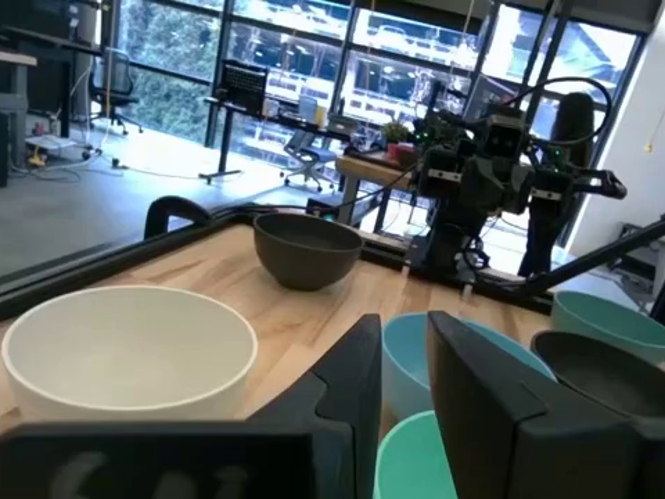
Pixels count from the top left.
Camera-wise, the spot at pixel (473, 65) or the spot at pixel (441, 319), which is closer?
The spot at pixel (441, 319), by the look of it.
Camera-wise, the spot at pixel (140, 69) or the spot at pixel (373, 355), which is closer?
The spot at pixel (373, 355), by the look of it.
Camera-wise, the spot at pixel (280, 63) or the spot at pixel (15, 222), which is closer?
The spot at pixel (15, 222), by the look of it.
